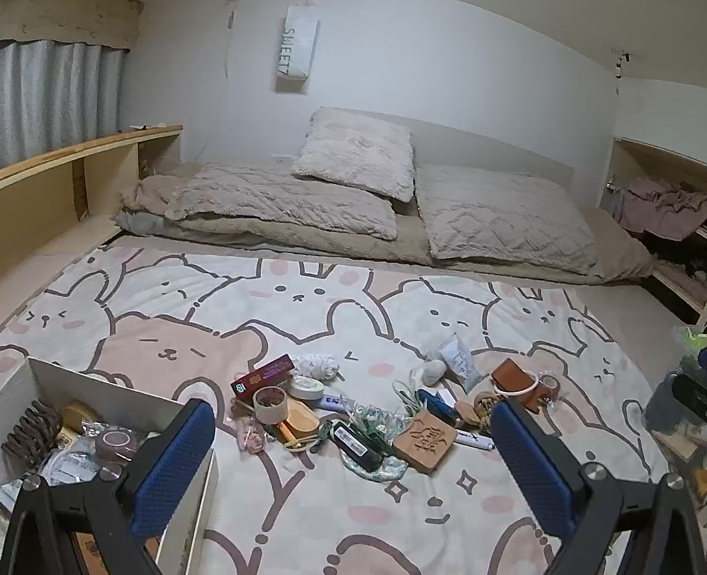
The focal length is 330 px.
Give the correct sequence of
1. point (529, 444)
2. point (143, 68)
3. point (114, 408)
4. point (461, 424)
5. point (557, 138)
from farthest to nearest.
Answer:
point (557, 138) → point (143, 68) → point (461, 424) → point (114, 408) → point (529, 444)

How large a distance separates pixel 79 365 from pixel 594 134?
196.1cm

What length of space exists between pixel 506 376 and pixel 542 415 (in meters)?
0.096

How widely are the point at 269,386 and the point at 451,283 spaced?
22.46 inches

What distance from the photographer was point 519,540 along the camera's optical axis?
0.862 feet

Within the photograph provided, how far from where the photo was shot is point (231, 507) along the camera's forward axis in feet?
0.931

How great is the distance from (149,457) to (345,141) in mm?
1053

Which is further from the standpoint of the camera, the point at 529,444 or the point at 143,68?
the point at 143,68

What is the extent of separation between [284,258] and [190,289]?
0.871 ft

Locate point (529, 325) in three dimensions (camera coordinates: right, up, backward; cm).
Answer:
(41.5, -8.4, -69.9)

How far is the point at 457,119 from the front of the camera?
1146mm

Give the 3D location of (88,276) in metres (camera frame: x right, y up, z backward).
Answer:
(-0.622, 0.038, -0.594)

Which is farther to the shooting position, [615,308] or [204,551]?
[615,308]

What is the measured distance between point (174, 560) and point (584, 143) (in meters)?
1.824

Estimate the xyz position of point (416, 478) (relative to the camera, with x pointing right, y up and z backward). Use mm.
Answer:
(77, -229, -348)

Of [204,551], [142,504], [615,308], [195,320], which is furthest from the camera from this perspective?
[615,308]

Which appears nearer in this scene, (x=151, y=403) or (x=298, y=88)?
(x=151, y=403)

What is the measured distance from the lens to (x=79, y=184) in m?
0.819

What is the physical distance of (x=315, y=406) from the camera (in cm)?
44.1

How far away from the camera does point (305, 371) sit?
1.559ft

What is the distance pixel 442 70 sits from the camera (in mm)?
1047

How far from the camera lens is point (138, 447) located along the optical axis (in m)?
0.245

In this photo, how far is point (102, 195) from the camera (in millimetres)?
866
